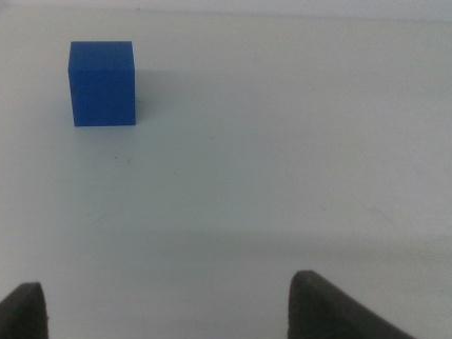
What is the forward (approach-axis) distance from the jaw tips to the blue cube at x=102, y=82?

0.275 m

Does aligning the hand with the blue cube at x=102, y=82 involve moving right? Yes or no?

No

